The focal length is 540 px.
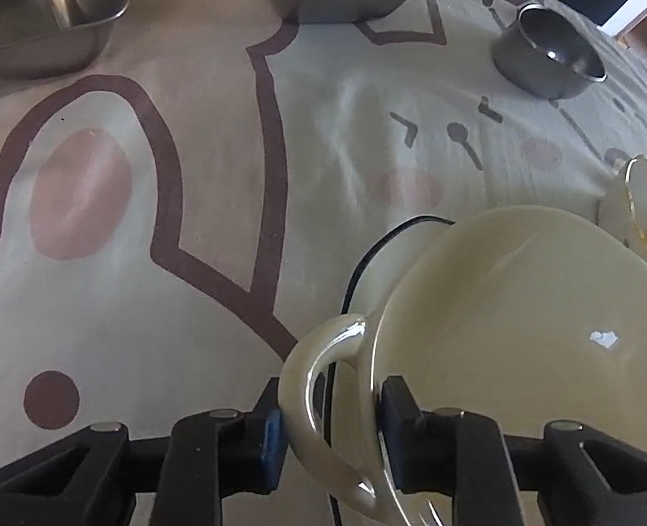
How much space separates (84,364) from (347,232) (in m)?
0.137

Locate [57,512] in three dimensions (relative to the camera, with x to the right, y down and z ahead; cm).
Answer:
(-3.8, 3.5, 6.4)

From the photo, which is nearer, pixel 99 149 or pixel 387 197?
pixel 99 149

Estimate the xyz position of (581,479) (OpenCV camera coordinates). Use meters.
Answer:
(0.041, 0.034, 0.073)

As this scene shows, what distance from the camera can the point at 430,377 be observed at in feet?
0.611

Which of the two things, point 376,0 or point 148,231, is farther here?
point 376,0

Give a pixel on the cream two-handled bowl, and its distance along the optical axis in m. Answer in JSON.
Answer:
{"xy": [542, 337], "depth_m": 0.201}

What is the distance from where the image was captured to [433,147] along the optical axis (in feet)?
1.048

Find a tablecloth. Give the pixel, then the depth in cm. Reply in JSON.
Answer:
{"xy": [65, 200], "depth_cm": 20.5}

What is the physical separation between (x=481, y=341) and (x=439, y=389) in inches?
0.98

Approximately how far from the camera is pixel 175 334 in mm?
204

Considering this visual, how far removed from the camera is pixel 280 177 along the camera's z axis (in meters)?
0.259

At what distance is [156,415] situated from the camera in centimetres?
18.7

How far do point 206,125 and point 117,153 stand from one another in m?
0.048

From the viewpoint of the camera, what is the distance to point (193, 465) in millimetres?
81

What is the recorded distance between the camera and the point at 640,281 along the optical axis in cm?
20.4

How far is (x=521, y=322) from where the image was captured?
7.84 inches

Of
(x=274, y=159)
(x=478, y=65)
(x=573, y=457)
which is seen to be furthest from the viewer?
(x=478, y=65)

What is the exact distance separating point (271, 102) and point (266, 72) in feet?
0.074
